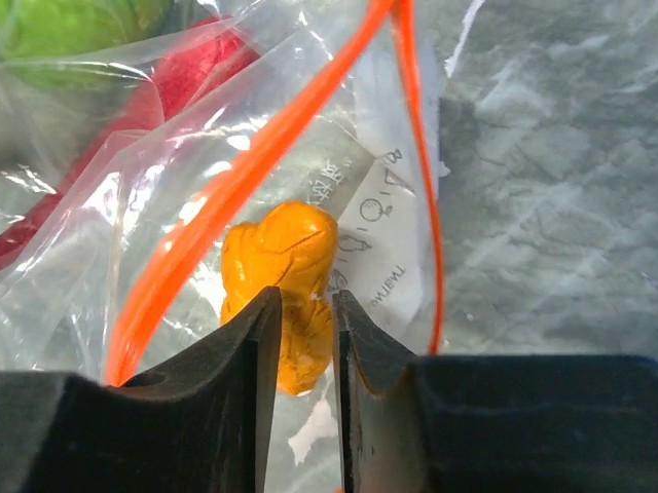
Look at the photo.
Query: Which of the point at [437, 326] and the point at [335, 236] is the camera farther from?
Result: The point at [437, 326].
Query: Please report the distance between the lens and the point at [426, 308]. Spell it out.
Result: Seven inches.
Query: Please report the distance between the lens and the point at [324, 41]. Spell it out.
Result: Six inches.
